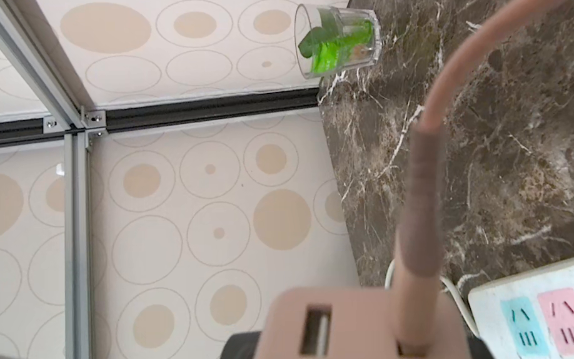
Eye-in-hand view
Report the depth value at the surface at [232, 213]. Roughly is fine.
80 centimeters.
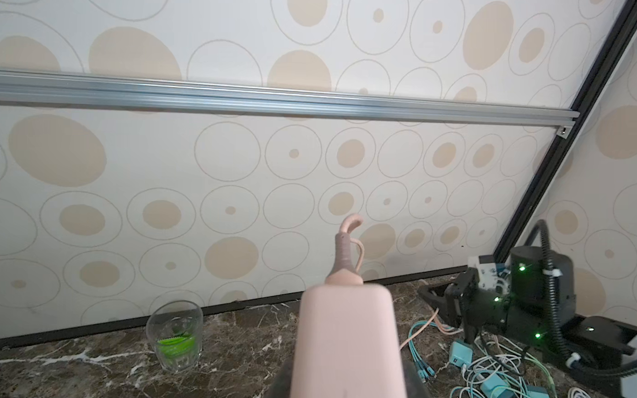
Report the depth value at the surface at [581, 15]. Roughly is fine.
56 centimeters.
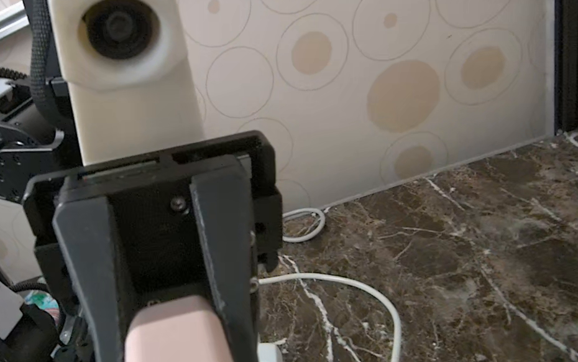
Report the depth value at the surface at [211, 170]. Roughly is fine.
15 centimeters.
